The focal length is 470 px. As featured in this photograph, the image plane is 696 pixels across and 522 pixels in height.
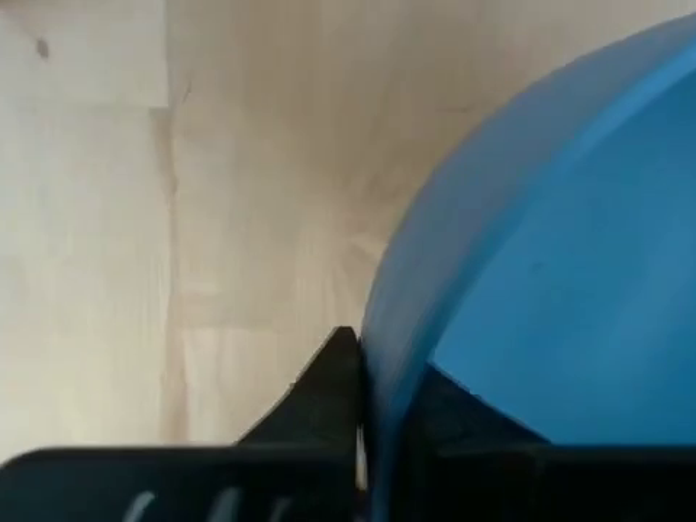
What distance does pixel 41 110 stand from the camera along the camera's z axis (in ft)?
0.48

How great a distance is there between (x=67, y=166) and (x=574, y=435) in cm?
18.6

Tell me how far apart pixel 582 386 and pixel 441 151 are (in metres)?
0.10

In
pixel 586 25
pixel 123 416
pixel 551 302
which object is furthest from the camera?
pixel 123 416

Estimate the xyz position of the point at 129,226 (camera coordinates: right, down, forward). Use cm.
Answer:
(-8.2, -1.3, 17.2)

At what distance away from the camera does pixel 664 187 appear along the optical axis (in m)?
0.12

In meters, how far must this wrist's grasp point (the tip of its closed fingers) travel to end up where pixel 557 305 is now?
0.06

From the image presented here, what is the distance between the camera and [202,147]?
16.3 centimetres

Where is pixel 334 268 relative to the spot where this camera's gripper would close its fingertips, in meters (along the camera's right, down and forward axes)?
(-0.010, -0.017, 0.089)

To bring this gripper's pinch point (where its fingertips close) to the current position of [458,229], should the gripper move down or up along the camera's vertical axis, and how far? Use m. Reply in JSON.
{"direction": "up", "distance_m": 0.025}

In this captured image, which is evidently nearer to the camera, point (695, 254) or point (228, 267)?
point (695, 254)

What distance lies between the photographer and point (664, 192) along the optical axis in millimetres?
124

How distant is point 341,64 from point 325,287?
0.09m

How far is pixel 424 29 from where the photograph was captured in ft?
0.53

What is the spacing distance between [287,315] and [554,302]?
112 millimetres

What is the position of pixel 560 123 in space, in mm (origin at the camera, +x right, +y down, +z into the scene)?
(32, -20, 72)

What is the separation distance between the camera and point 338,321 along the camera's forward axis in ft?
0.70

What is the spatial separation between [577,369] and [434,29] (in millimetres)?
118

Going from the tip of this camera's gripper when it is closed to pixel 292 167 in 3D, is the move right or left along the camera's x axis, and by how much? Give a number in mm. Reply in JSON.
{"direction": "left", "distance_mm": 25}

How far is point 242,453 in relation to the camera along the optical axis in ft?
0.11

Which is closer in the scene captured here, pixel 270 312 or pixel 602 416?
pixel 602 416

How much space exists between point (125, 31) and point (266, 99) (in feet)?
0.16

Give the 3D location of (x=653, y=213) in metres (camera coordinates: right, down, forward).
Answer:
(0.080, -0.012, 0.127)

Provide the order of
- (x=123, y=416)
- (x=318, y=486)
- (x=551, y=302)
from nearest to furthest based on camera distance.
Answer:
(x=318, y=486)
(x=551, y=302)
(x=123, y=416)

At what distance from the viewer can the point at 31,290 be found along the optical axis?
0.578 feet

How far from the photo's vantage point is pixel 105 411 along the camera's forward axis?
0.696 ft

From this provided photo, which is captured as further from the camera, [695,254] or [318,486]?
[695,254]
